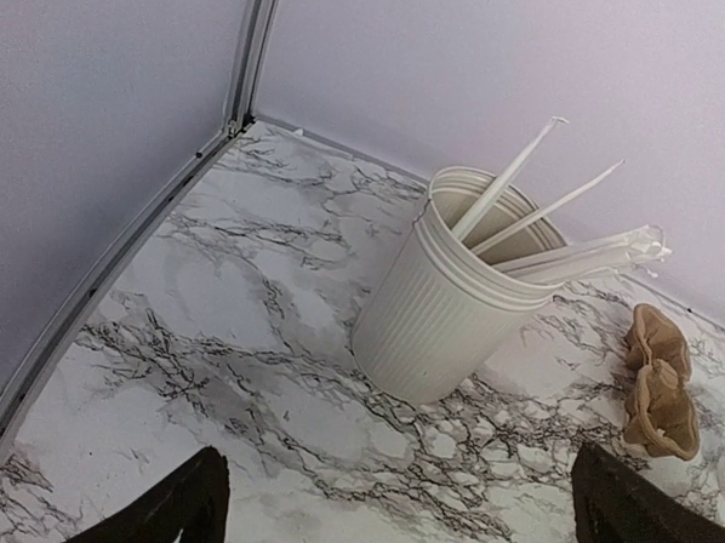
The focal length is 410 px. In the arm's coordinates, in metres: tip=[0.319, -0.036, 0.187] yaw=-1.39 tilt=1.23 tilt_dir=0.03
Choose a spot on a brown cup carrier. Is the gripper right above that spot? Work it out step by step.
Brown cup carrier: at (658, 406)
Where the gripper would land: (294, 532)
Gap right in the picture ≈ 0.390 m
Gap up in the picture ≈ 0.120 m
Picture right, in the arm's axes = (cos(yaw), sin(yaw)) = (cos(-1.39), sin(-1.39)) = (0.180, -0.984)
Picture up, in the arm's axes = (-sin(yaw), cos(yaw)) = (0.984, 0.180)
Move = gap right × picture right + gap up × picture up = 0.390 × (0.180, -0.984) + 0.120 × (0.984, 0.180) = (0.188, -0.362) m
New position = tip + move = (0.319, -0.036) + (0.188, -0.362) = (0.507, -0.398) m
Distance to move = √(0.188² + (-0.362)²) = 0.408 m
Lined up (within 0.02 m)? 0.408 ≥ 0.02, so no
